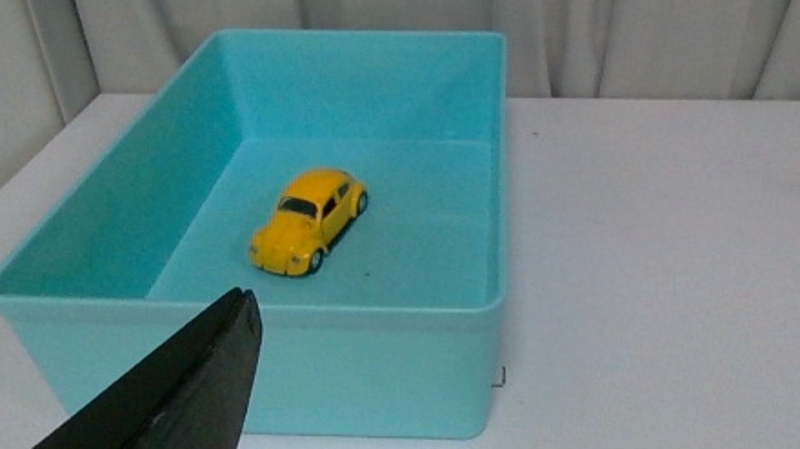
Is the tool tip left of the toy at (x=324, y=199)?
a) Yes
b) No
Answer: b
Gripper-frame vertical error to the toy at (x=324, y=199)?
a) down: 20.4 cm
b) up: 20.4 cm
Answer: a
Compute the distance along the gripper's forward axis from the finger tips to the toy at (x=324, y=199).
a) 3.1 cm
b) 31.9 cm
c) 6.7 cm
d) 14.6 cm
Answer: b
